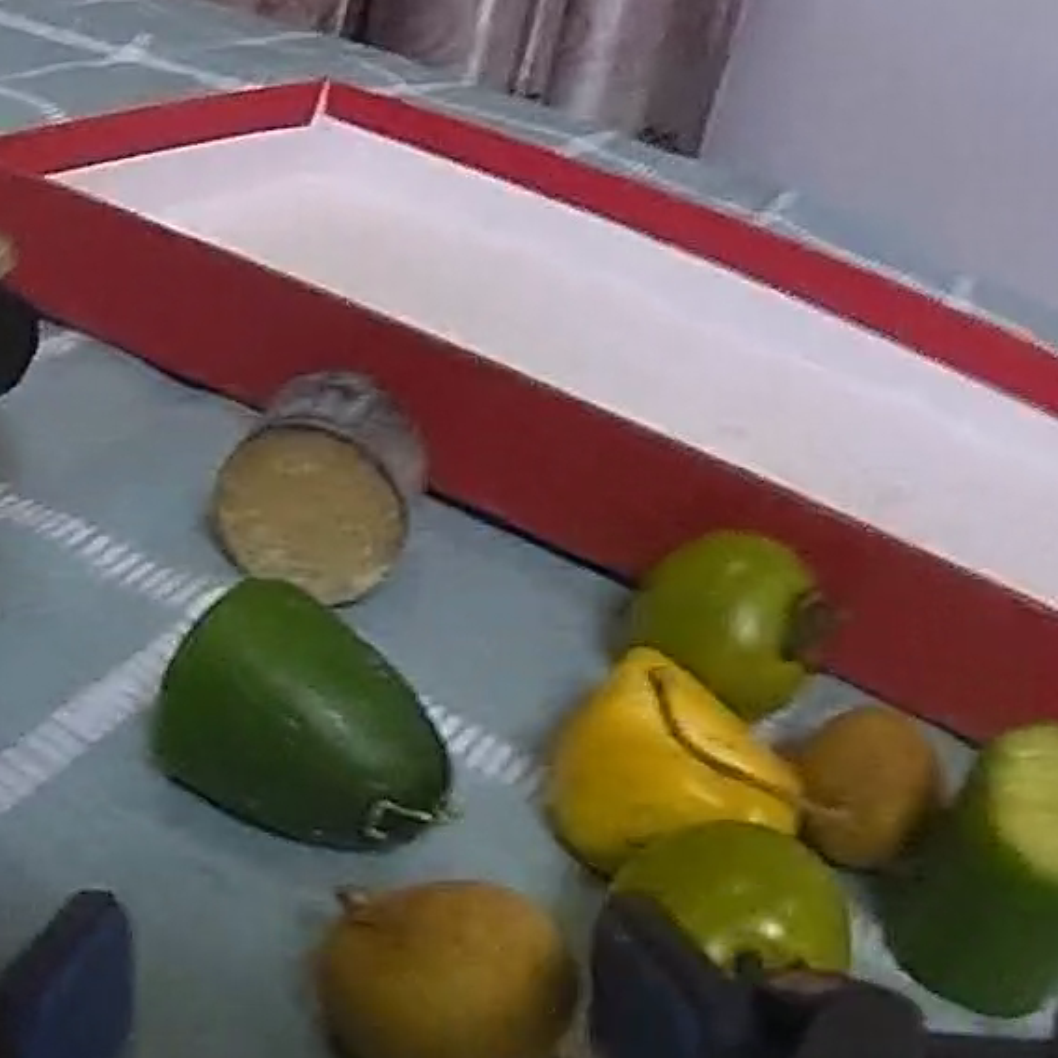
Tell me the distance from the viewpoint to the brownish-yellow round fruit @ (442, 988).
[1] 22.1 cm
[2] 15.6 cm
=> 2
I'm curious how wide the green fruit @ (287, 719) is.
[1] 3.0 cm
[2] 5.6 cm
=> 1
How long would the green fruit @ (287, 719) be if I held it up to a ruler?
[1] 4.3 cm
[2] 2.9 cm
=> 1
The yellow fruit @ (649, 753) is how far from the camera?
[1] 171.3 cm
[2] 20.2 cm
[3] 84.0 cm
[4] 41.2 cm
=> 2
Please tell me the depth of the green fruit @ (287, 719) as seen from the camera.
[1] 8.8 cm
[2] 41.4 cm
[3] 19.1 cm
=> 3
